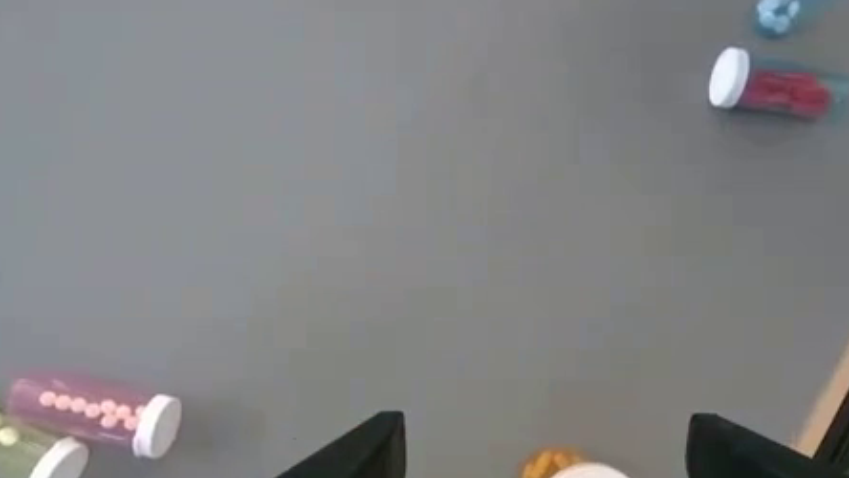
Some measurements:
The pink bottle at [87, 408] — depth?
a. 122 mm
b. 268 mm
b
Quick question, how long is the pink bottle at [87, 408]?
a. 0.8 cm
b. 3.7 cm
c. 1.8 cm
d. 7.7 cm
d
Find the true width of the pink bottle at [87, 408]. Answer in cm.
2.6 cm.
